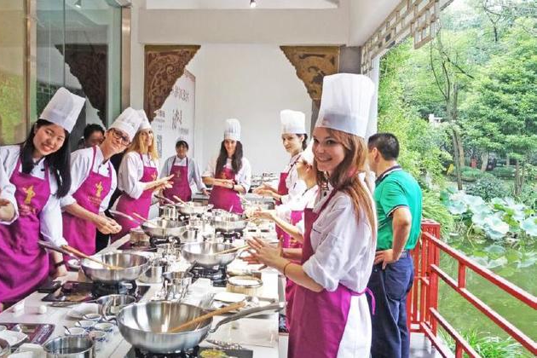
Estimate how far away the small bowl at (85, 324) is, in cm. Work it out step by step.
Opposite edges: (76, 323), (96, 323)
Physical size ≈ 6.4 cm
Apparent size = 96 - 76 = 20 px
Focal length ≈ 480 px
Distance from the camera = focal length × physical size / apparent size = 480 × 6.4 / 20 = 153.6 cm
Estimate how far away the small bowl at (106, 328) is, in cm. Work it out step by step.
Opposite edges: (93, 326), (117, 329)
Physical size ≈ 8.0 cm
Apparent size = √((117 - 93)² + (329 - 326)²) = 24 px
Distance from the camera = focal length × physical size / apparent size = 480 × 8.0 / 24 = 160.0 cm
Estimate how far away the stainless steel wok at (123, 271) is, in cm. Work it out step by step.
Opposite edges: (81, 268), (149, 263)
Physical size ≈ 27.7 cm
Apparent size = √((149 - 81)² + (268 - 263)²) = 68 px
Distance from the camera = focal length × physical size / apparent size = 480 × 27.7 / 68 = 195.5 cm
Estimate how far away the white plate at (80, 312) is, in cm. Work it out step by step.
Opposite edges: (66, 314), (98, 307)
Physical size ≈ 12.3 cm
Apparent size = √((98 - 66)² + (314 - 307)²) = 33 px
Distance from the camera = focal length × physical size / apparent size = 480 × 12.3 / 33 = 178.9 cm
